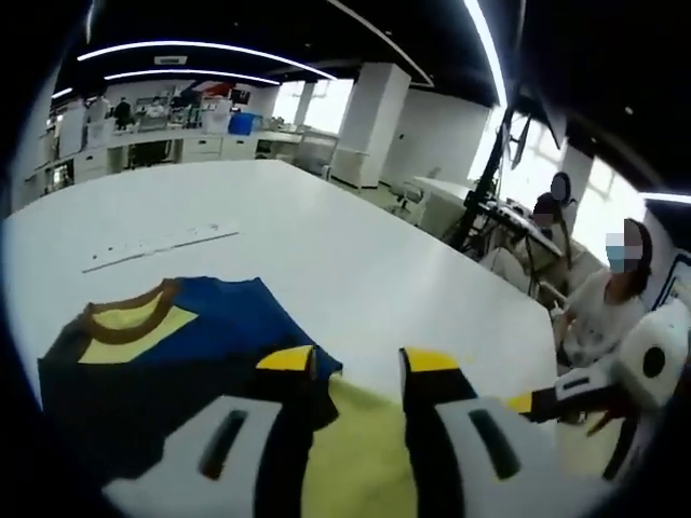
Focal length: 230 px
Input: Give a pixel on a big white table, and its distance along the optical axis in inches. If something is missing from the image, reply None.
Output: [324, 248], 15.2 in
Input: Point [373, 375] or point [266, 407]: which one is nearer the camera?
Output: Point [266, 407]
